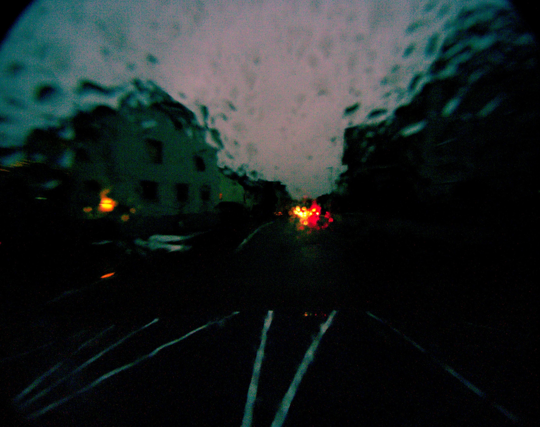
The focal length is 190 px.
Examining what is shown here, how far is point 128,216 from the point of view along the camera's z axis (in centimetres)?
1030

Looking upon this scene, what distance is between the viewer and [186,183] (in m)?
13.9

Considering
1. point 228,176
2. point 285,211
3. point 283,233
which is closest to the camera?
point 283,233

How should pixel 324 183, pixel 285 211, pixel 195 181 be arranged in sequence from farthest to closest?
pixel 285 211 > pixel 324 183 > pixel 195 181

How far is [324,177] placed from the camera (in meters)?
29.7

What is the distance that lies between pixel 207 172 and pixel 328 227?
1151 cm

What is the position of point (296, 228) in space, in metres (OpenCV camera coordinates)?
(2.28, 1.15, 17.11)

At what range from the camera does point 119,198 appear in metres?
9.93

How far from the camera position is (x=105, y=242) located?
9565mm

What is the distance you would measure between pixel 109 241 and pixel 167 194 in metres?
4.18

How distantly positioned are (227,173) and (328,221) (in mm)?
20049

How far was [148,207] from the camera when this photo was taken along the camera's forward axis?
1132 centimetres

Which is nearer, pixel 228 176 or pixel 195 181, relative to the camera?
pixel 195 181

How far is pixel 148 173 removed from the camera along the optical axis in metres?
11.4

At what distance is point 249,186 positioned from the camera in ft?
110

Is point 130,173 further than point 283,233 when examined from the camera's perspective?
No

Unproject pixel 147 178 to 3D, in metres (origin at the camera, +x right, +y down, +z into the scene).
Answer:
(-7.36, -2.19, 11.27)

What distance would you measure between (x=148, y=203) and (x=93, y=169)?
3042 mm

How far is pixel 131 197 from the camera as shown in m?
10.5

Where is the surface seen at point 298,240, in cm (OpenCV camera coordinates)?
(147, 133, 1026)

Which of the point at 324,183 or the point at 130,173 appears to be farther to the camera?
the point at 324,183

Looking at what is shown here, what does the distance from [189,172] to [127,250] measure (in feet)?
24.2

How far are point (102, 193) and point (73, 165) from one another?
3119 mm
